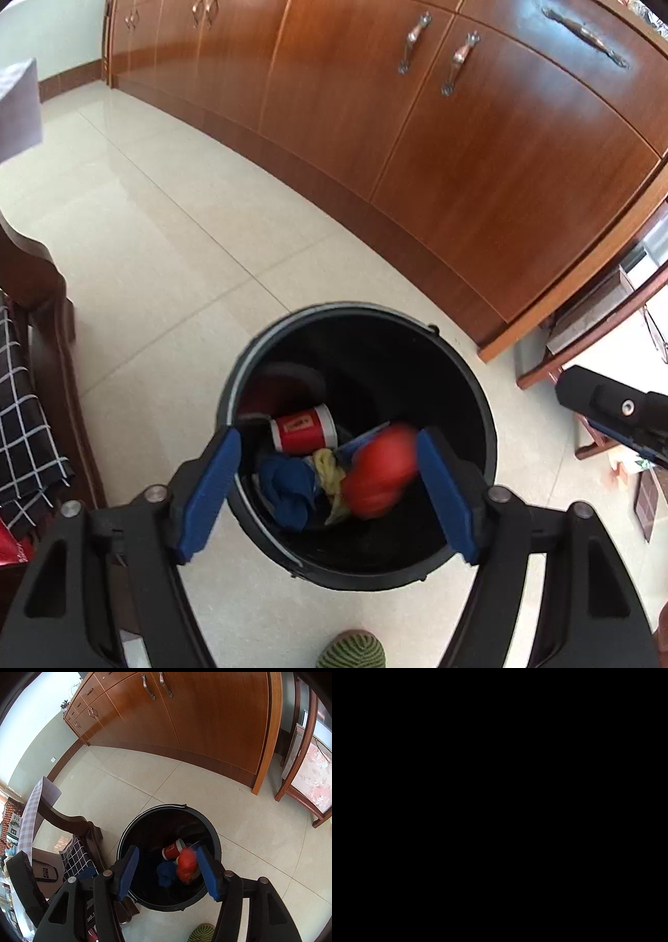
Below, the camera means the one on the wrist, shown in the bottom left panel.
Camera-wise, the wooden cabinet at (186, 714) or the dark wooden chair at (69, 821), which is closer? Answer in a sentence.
Between the dark wooden chair at (69, 821) and the wooden cabinet at (186, 714), the nearer to the camera turns out to be the wooden cabinet.
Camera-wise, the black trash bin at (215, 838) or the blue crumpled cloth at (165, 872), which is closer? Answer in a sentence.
Between the blue crumpled cloth at (165, 872) and the black trash bin at (215, 838), the nearer to the camera turns out to be the black trash bin.
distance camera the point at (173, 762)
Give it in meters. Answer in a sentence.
The point at (173, 762) is at a depth of 0.717 meters.
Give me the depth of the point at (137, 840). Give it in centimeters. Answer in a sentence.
From the viewpoint of this photo, the point at (137, 840) is 34.4 centimeters away.
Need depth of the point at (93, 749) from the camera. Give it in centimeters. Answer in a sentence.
The camera is separated from the point at (93, 749) by 139.5 centimeters.
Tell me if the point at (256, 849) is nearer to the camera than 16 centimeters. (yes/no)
no
